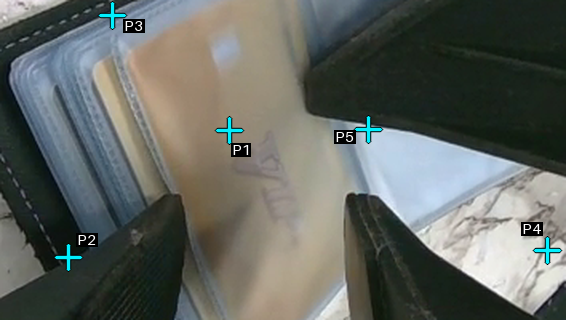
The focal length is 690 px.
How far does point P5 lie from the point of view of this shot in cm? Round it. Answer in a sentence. From the lens, point P5 is about 19 cm away.
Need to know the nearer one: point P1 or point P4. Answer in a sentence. Of point P1 and point P4, the camera is closer to point P1.
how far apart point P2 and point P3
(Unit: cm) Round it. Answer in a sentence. Measured in 3D, the distance from point P2 to point P3 is 5 cm.
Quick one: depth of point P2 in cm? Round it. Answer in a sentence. The camera's distance to point P2 comes out to 16 cm.
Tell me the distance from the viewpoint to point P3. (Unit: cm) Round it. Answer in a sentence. From the lens, point P3 is about 15 cm away.
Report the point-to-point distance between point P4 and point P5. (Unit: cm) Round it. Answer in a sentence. Between point P4 and point P5, the distance is 12 cm.
